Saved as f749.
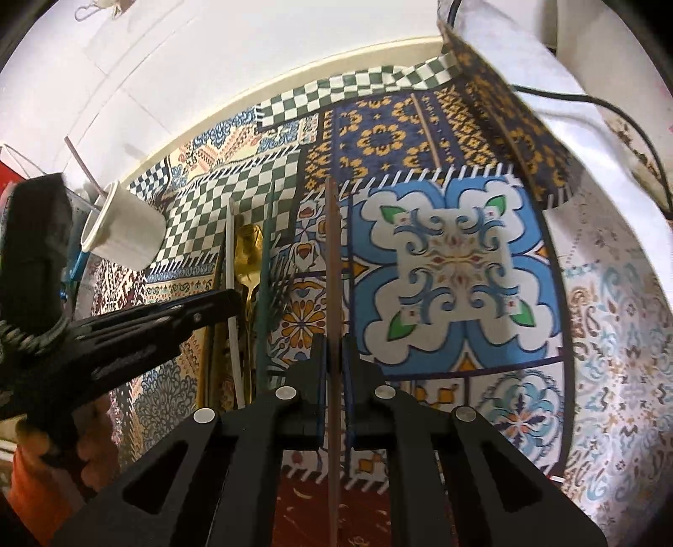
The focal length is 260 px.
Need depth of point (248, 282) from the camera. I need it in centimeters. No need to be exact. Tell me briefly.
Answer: About 19 cm.
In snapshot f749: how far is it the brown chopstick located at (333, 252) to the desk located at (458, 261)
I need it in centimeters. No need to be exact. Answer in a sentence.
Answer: The distance is about 8 cm.
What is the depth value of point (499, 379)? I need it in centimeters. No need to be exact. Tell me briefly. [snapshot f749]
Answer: About 11 cm.
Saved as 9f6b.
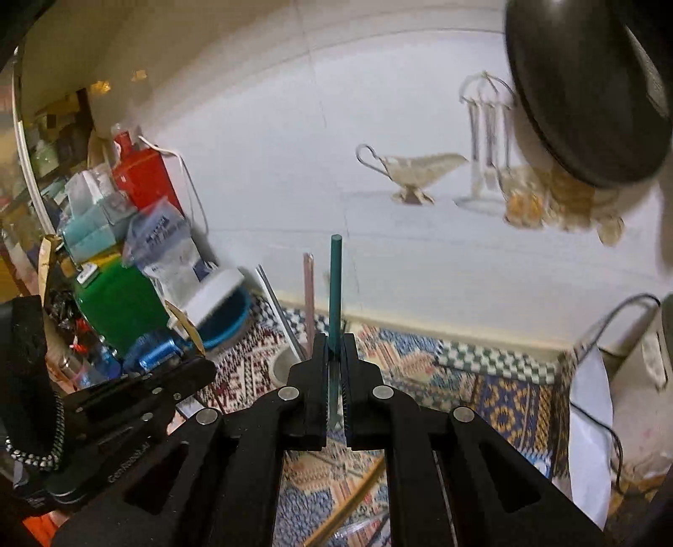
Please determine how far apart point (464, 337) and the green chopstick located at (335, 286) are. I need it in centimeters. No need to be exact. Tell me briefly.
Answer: Around 34 cm, point to point.
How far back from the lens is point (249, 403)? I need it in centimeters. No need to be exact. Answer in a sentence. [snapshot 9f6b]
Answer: It's about 40 cm away.
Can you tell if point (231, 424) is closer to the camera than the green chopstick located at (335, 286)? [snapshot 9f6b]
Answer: Yes
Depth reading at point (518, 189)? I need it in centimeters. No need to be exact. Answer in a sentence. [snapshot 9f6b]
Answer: That's 22 cm.
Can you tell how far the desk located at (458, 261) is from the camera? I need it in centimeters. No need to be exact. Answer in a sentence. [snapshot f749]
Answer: The desk located at (458, 261) sits about 14 cm away.
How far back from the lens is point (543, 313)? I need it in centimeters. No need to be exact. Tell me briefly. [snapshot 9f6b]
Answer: Around 29 cm.
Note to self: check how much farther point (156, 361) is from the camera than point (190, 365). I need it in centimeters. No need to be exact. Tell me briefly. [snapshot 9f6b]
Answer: 29 cm.
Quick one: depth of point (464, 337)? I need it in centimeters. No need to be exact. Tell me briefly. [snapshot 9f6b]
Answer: Somewhere near 38 cm.
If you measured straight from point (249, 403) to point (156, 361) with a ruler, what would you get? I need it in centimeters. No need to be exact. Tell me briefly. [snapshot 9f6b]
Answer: Roughly 23 cm.
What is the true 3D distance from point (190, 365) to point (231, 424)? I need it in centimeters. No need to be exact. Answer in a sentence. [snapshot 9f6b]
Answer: It's about 10 cm.
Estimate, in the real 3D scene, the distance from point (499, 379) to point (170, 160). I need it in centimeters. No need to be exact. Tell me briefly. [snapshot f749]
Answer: 46 cm
